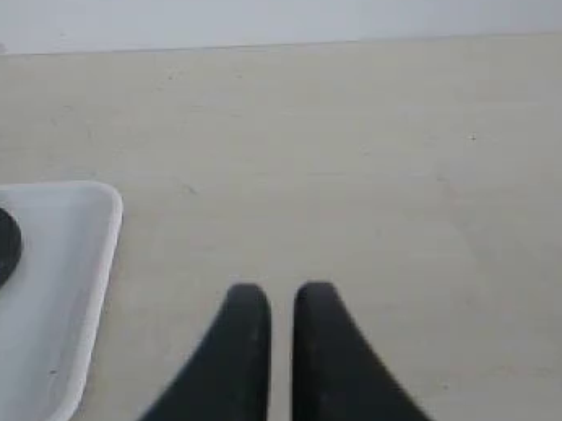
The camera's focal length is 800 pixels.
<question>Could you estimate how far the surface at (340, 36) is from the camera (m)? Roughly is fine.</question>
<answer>The depth is 0.66 metres.</answer>
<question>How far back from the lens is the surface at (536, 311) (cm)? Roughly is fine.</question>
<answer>Somewhere near 40 centimetres.</answer>
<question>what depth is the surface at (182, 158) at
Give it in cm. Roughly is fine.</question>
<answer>About 53 centimetres.</answer>
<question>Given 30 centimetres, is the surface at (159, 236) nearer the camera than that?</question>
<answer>Nope</answer>
